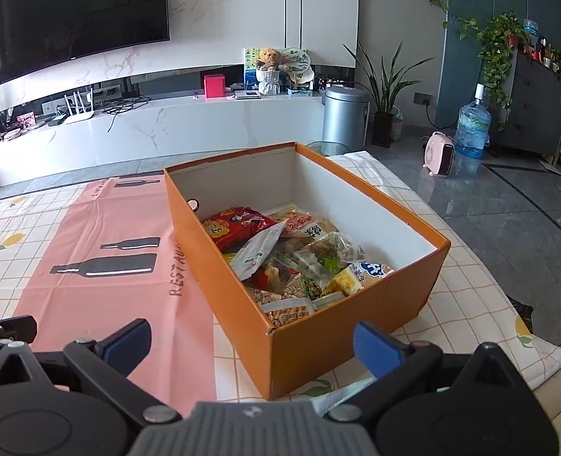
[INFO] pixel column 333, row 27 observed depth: 1.7 metres
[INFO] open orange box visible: True
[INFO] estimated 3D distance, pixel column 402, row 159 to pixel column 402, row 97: 0.6 metres
